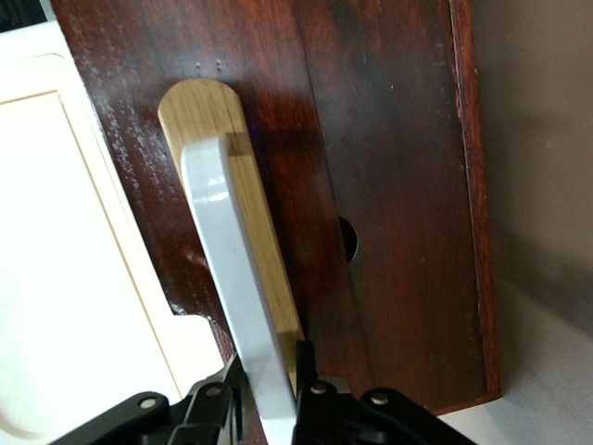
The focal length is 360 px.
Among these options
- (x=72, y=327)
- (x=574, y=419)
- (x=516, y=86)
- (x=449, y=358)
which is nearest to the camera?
(x=516, y=86)

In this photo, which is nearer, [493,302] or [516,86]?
[516,86]

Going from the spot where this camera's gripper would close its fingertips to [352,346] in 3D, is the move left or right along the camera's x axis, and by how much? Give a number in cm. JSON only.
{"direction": "right", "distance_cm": 3.7}

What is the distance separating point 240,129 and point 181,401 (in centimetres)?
9.3

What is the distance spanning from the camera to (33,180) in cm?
22.7

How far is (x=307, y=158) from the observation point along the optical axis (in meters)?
0.137

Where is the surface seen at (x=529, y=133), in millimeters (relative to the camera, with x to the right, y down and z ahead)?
(121, -49, 188)

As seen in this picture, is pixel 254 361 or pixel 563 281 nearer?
pixel 254 361

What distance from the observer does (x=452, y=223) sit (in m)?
0.247

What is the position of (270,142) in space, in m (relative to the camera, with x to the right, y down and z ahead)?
(-0.011, -0.032, 0.133)

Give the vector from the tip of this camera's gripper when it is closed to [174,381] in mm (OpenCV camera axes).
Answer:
(-85, 67, 114)

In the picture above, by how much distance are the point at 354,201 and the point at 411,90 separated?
7.7cm

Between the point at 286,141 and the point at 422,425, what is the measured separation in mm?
101

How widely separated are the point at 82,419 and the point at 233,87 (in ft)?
0.954

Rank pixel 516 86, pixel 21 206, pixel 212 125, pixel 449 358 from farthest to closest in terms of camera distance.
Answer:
pixel 449 358 → pixel 21 206 → pixel 516 86 → pixel 212 125

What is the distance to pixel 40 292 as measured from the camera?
250 millimetres

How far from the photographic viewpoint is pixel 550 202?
7.28 inches

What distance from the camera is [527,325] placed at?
23.5 cm

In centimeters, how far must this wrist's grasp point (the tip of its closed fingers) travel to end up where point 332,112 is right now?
14.0

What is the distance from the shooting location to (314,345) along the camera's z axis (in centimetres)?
16.4

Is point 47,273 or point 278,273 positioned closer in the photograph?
point 278,273

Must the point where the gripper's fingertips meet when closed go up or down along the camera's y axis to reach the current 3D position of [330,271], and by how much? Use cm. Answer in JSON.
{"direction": "up", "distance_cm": 3.4}

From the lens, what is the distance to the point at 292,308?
0.477 feet

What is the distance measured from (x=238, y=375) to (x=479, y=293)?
0.205m

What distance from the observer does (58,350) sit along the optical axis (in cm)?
26.4

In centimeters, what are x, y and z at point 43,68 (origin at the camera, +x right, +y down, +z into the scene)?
(-14.8, -9.2, 20.7)

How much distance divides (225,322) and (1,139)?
18.8 cm
